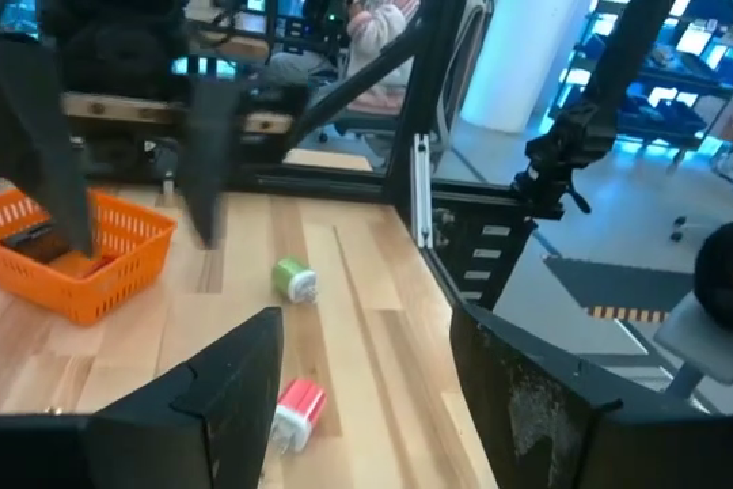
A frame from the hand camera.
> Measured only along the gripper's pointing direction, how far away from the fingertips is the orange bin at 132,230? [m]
0.293 m
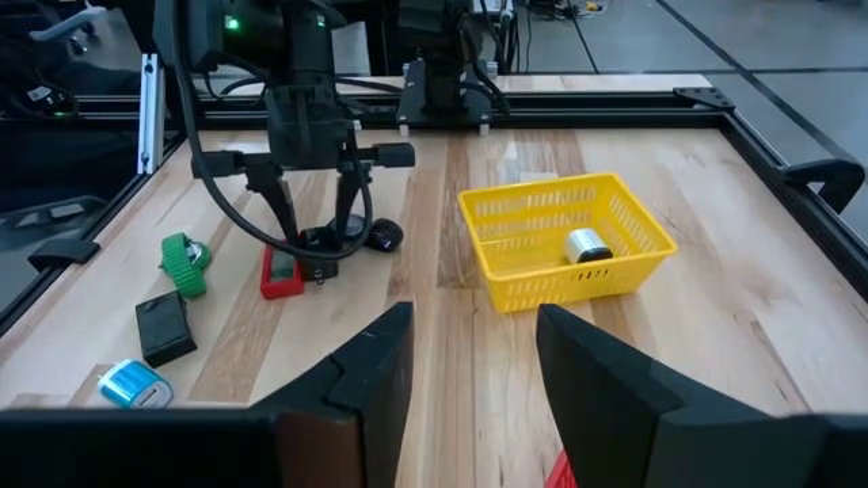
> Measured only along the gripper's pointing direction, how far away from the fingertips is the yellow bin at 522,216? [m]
0.311 m
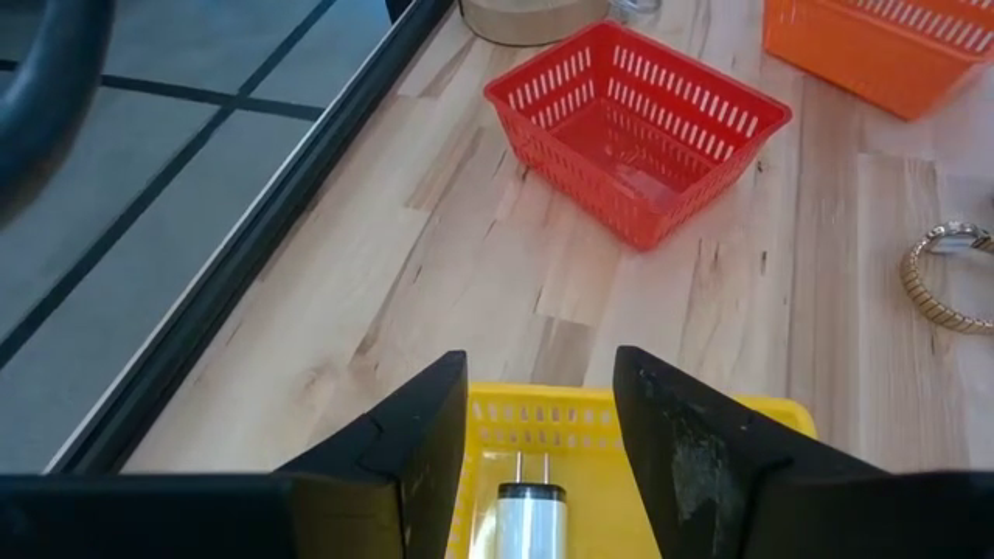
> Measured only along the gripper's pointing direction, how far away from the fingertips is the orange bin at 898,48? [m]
0.244 m
